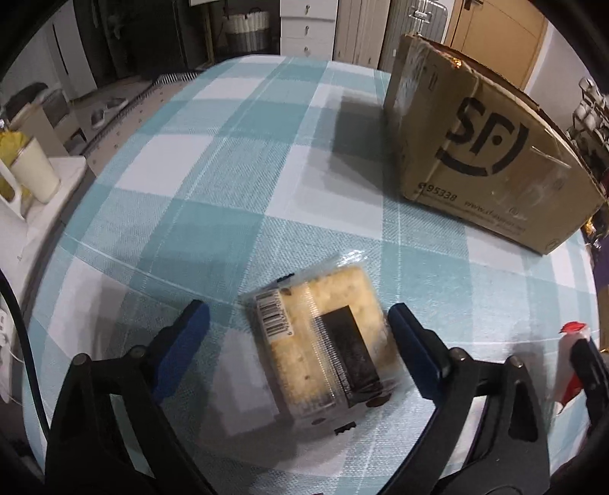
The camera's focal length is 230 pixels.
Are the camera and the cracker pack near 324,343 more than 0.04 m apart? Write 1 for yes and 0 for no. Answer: 1
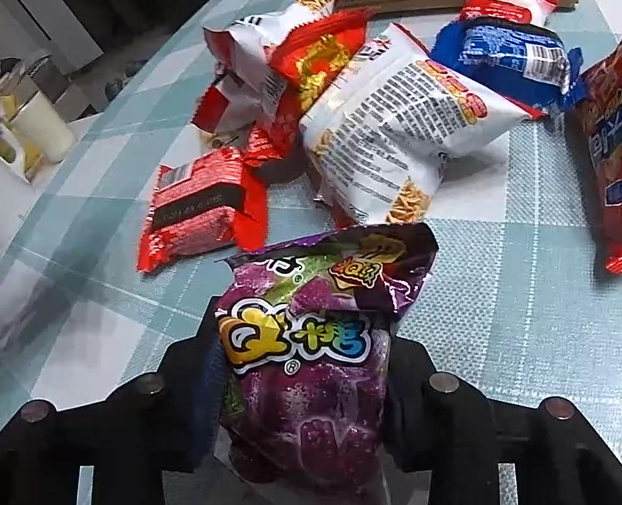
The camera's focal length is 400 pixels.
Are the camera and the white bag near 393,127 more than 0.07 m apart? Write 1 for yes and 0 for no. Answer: 1
